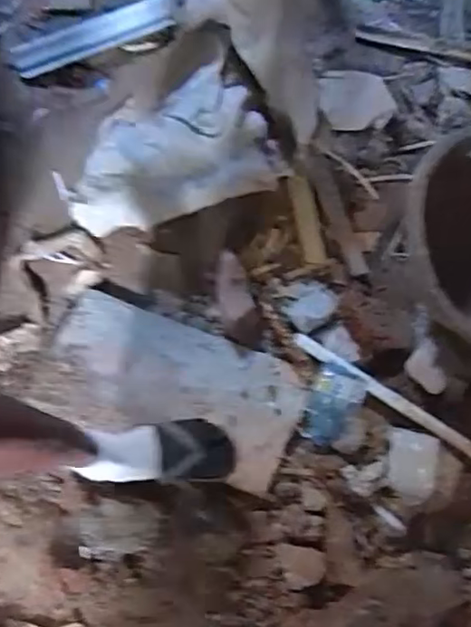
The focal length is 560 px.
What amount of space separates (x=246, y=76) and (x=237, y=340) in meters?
0.50

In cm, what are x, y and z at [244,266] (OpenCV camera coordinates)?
(2.1, -8.0, 108.6)

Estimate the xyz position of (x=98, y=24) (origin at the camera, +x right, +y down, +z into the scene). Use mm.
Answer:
(-262, -552, 1195)

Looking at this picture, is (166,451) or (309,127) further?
(309,127)

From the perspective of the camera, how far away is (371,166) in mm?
1090

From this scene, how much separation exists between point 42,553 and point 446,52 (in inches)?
47.06

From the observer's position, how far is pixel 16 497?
982 millimetres

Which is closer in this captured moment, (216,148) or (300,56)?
(300,56)

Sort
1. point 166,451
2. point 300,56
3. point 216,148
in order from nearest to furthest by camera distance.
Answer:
point 166,451 → point 300,56 → point 216,148

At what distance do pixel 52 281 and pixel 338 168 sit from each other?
22.87 inches

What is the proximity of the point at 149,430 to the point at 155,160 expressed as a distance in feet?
1.65

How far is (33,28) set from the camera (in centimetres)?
121.8

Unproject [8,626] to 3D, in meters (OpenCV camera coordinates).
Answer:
(-0.375, 0.526, 0.901)

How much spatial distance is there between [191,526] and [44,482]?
27.5 centimetres

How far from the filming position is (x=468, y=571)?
87.9cm

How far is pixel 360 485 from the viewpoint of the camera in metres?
0.92

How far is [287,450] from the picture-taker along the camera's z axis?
0.97m

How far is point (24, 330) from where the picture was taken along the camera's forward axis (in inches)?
42.91

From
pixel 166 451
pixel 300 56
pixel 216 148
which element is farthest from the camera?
pixel 216 148

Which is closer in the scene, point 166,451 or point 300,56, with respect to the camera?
point 166,451

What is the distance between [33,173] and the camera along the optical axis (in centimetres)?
116.7

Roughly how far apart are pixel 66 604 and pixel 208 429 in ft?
1.25

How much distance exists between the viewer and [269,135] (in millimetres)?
1109
